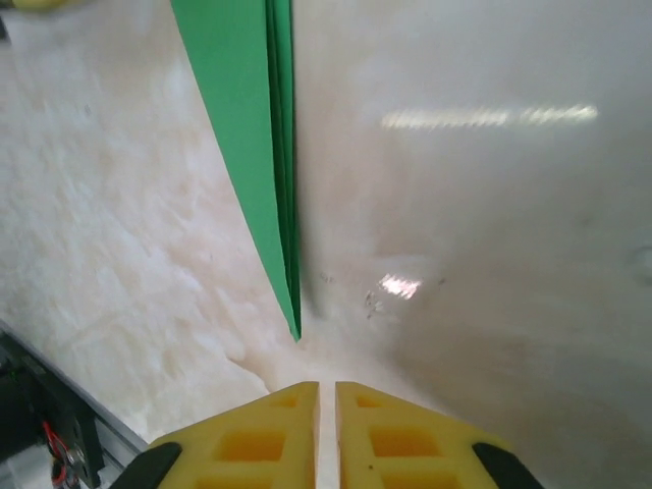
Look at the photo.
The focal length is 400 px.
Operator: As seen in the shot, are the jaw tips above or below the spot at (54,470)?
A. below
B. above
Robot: B.
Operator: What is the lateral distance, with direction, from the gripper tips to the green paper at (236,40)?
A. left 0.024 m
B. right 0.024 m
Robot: A.
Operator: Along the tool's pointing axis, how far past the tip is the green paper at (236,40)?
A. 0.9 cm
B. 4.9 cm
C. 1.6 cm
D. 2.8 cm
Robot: B.
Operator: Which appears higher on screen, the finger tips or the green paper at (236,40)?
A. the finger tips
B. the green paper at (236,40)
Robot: B.
